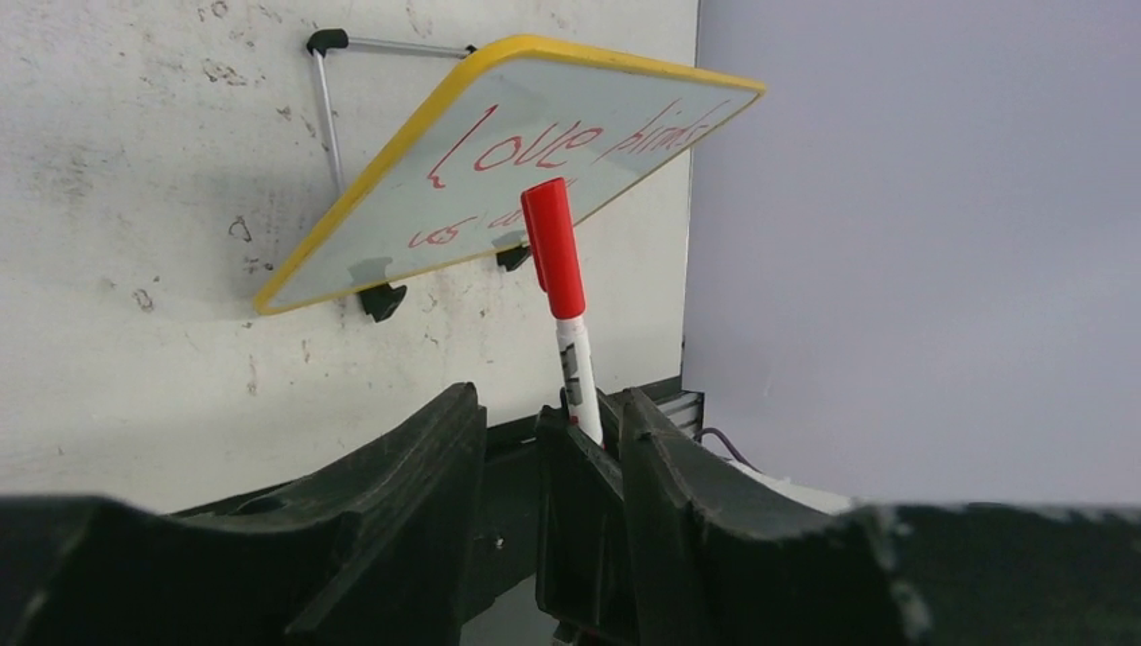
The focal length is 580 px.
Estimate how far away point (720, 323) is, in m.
0.88
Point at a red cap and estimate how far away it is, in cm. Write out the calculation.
Position in the image: (544, 198)
Edges: (541, 183), (565, 319)
Size in the image = √((565 − 541)² + (319 − 183)²) = 138 px
Actual size ≈ 4.0 cm
Distance from the camera = focal length × actual size ÷ size in the image = 580 × 4.0 ÷ 138 = 16.8 cm
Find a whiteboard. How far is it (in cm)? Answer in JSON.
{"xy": [548, 108], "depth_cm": 23.5}
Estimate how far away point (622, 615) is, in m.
0.20
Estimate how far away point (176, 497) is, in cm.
29.4
